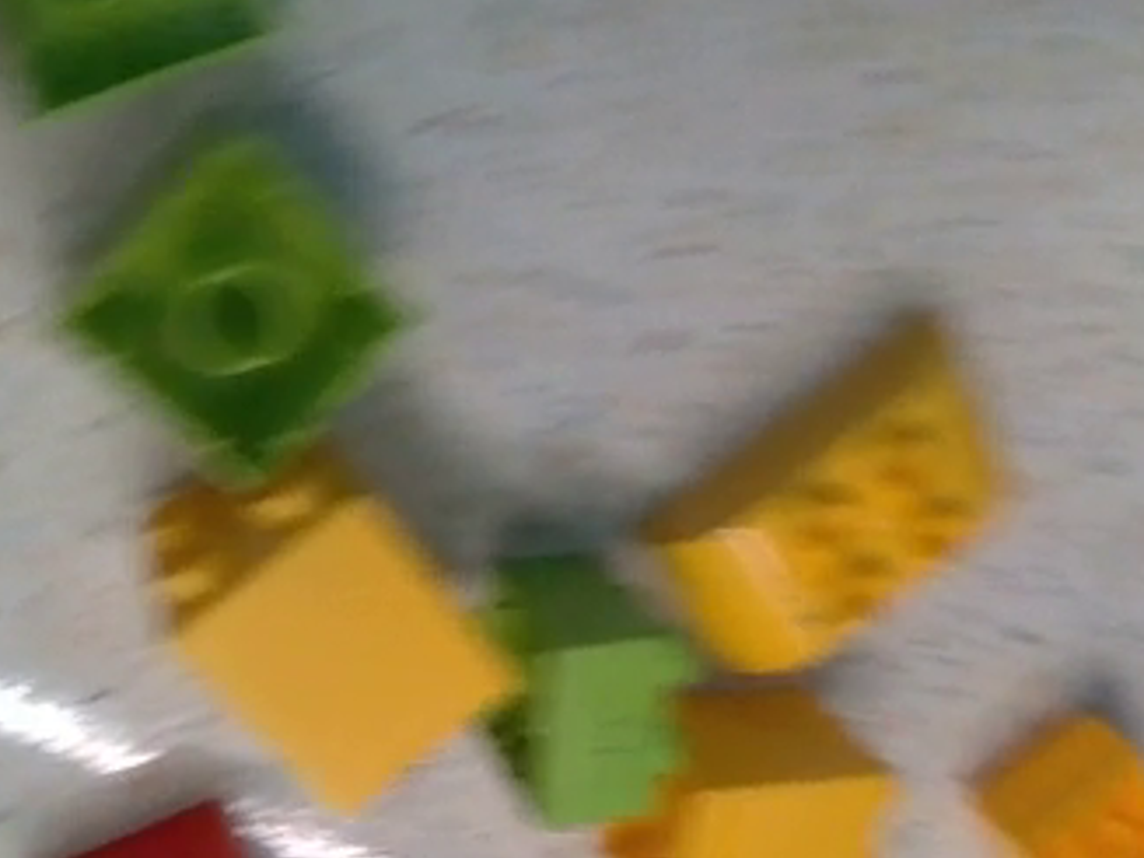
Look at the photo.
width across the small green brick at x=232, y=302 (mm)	31
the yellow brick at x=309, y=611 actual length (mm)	47
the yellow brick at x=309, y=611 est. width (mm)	32
